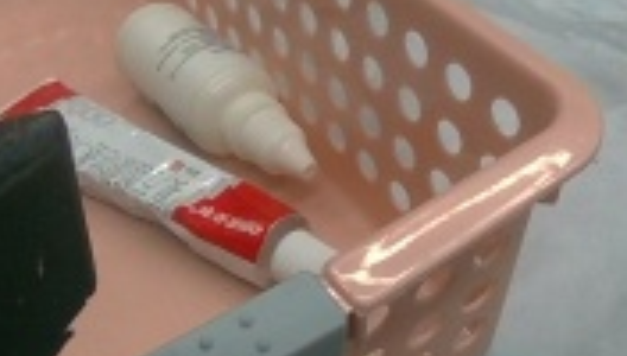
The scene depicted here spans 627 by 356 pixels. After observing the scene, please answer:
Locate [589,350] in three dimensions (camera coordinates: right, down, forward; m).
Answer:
(0.073, 0.046, 0.195)

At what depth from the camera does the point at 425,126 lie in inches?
7.26

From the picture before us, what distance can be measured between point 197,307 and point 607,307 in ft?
0.364

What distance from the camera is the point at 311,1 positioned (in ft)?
0.685

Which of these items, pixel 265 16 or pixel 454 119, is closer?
pixel 454 119

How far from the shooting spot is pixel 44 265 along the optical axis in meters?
0.081

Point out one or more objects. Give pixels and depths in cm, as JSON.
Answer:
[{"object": "small white bottle", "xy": [211, 94], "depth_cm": 23.3}, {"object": "pink perforated basket", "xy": [443, 94], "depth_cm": 17.3}, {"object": "red-and-white tube", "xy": [158, 186], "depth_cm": 22.1}]

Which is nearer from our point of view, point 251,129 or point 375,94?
point 375,94

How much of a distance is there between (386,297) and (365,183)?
11.0cm

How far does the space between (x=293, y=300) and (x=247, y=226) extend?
97 mm

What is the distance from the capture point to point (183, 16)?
255mm

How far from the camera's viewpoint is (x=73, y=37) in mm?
300

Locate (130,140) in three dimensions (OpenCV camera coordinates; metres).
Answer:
(-0.052, -0.011, 0.237)

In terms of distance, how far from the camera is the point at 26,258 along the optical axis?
0.078 m

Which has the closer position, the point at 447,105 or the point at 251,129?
the point at 447,105

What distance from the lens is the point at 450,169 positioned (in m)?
0.182

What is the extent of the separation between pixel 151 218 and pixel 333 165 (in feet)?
0.176

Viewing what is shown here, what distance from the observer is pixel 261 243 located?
200mm
